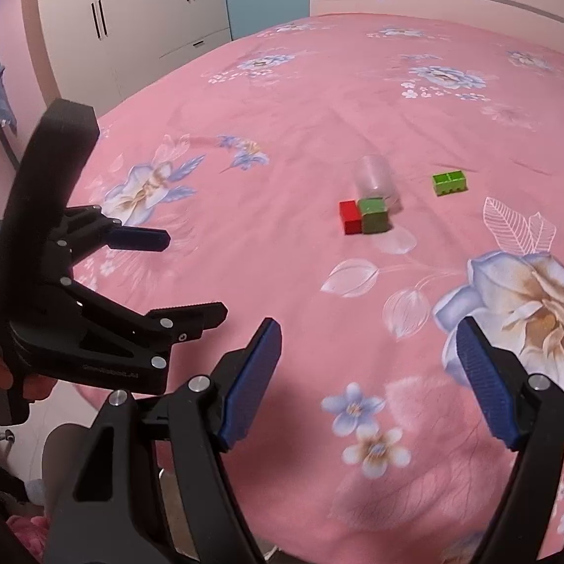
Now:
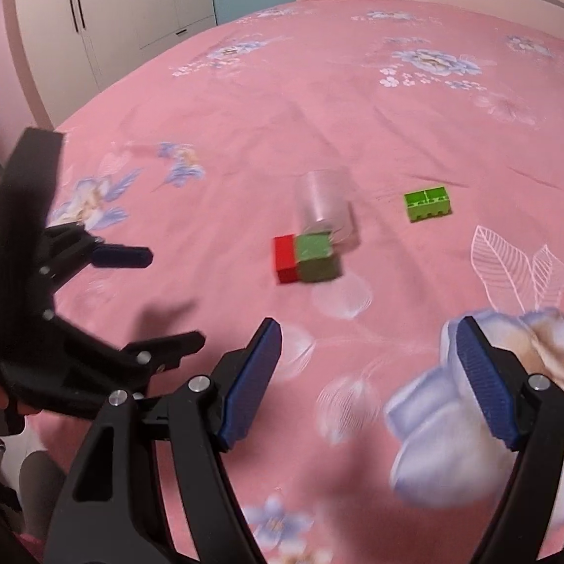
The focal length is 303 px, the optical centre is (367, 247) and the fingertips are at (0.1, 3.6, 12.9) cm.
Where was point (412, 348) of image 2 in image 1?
[448, 272]
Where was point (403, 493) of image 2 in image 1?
[452, 374]
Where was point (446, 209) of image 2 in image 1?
[463, 186]
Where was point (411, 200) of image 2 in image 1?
[437, 180]
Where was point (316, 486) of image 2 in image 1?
[388, 370]
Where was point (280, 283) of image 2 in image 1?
[346, 234]
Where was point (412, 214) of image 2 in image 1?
[438, 190]
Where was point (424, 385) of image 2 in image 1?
[459, 294]
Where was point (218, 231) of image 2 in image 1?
[289, 200]
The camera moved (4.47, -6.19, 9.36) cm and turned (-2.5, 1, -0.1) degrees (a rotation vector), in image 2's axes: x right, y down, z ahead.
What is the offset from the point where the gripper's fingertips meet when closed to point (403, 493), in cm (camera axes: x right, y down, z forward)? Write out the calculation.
Same point in image 1: (452, 374)
Lens distortion: too large to triangulate
Depth by eye: about 14.7 cm
Right of the camera: about 2.3 cm
Down from the camera: about 15.9 cm
Offset = (right, down, depth) - fingertips = (2.3, 15.9, 14.7) - (0.1, 3.6, 12.9) = (2.2, 12.3, 1.8) cm
Between the fingers? no
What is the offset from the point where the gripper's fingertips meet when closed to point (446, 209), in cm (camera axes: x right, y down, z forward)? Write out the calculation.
Same point in image 1: (463, 186)
Lens distortion: too large to triangulate
Depth by eye: about 29.3 cm
Right of the camera: about 7.8 cm
Down from the camera: about -3.9 cm
Offset = (right, down, depth) - fingertips = (7.8, -3.9, 29.3) - (0.1, 3.6, 12.9) = (7.7, -7.5, 16.4) cm
Between the fingers? no
